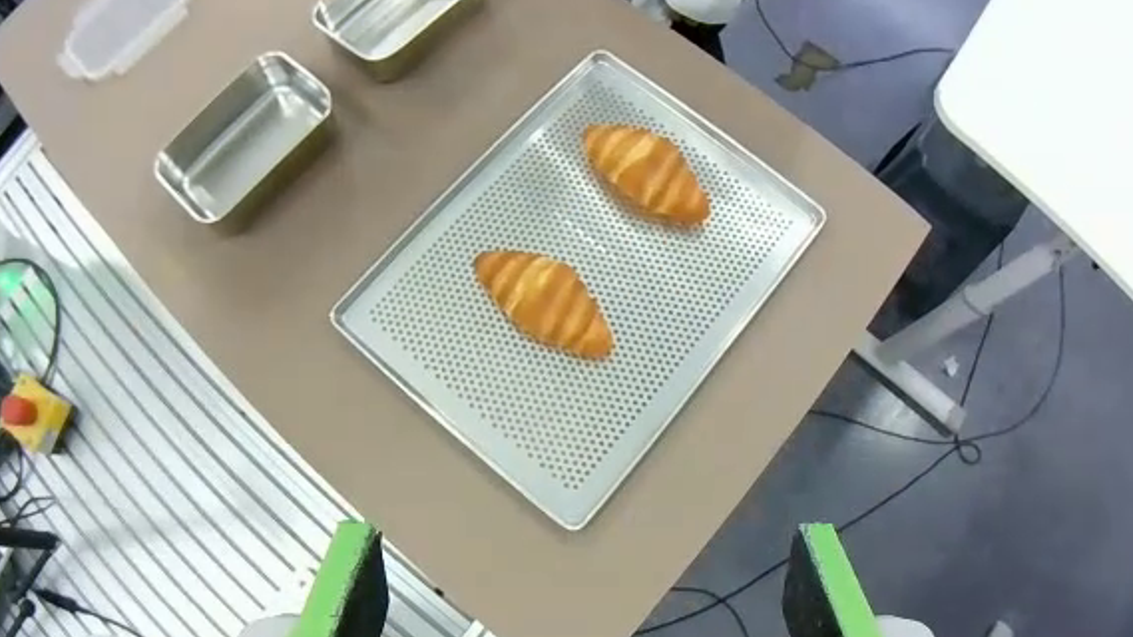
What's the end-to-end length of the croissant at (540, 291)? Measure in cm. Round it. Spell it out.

Twelve centimetres

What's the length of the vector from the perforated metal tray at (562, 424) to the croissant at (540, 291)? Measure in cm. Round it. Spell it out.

Twelve centimetres

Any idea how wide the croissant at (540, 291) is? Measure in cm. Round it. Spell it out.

Seven centimetres

